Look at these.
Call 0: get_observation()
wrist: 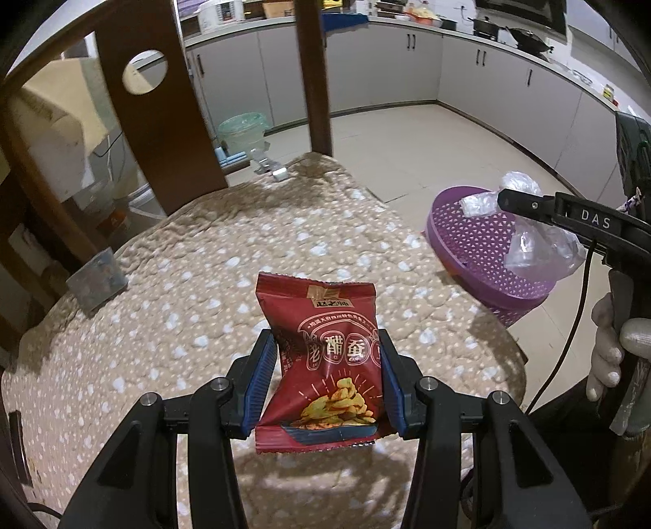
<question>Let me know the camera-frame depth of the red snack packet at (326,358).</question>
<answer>Approx. 91 millimetres</answer>
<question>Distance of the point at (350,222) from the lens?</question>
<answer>Approx. 274 millimetres</answer>
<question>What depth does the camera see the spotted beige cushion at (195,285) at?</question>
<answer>Approx. 245 millimetres</answer>
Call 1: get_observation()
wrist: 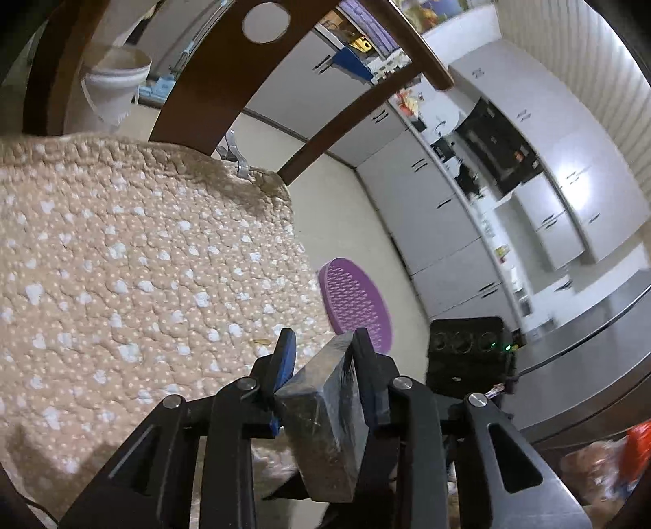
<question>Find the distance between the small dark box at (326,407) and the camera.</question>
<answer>Approx. 69 millimetres</answer>
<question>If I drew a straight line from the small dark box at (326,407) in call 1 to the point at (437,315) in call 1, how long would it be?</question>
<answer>Approx. 2103 millimetres</answer>
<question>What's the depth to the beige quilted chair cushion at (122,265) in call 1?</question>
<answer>Approx. 174 millimetres</answer>
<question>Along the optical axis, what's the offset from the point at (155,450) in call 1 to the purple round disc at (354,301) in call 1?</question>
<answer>Approx. 538 millimetres</answer>
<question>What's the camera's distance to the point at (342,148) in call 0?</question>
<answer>Approx. 1229 millimetres</answer>
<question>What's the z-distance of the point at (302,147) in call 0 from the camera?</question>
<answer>Approx. 1251 millimetres</answer>
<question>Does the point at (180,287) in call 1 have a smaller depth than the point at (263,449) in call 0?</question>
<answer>No</answer>
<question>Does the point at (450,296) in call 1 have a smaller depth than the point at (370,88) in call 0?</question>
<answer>No</answer>
